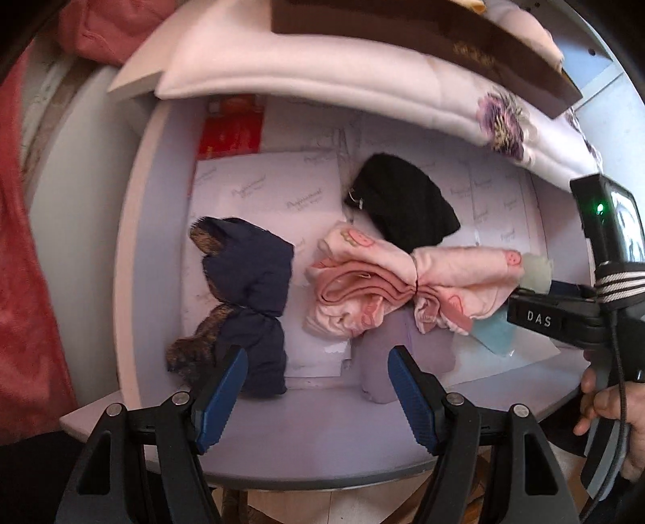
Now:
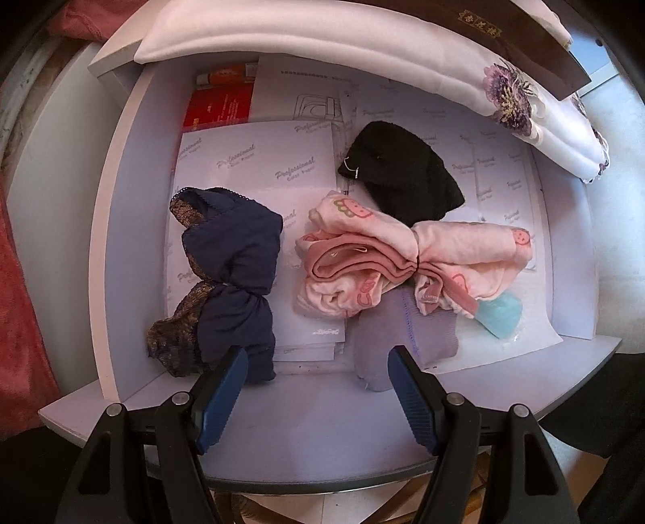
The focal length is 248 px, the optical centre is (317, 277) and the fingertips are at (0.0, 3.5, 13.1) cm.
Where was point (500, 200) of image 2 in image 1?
[496, 220]
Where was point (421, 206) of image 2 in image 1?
[420, 233]
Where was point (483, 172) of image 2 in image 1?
[480, 195]
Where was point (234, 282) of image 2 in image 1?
[250, 306]
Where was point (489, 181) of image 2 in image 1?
[486, 203]
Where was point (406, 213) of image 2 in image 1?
[406, 240]
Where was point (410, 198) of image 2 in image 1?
[409, 227]
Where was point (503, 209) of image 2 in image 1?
[500, 229]
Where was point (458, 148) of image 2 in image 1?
[456, 172]
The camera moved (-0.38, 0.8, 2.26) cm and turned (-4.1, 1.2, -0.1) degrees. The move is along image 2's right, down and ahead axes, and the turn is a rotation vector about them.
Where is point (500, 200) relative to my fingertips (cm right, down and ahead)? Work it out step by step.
Same point in image 1: (496, 220)
Lens distortion: too large to triangulate
Depth by eye ≈ 20.0 cm
Right of the camera ≈ 19.4 cm
Down from the camera ≈ -8.2 cm
From the fingertips = (right, down, depth) − fingertips = (19.4, -8.2, 20.0) − (0.0, 3.5, 13.1) = (19.4, -11.7, 6.9) cm
Between the fingers? no
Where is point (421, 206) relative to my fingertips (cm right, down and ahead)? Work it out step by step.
Same point in image 1: (420, 233)
Lens distortion: too large to triangulate
Depth by eye ≈ 17.7 cm
Right of the camera ≈ 8.2 cm
Down from the camera ≈ -5.6 cm
From the fingertips = (right, down, depth) − fingertips = (8.2, -5.6, 17.7) − (0.0, 3.5, 13.1) = (8.2, -9.1, 4.6) cm
Between the fingers? no
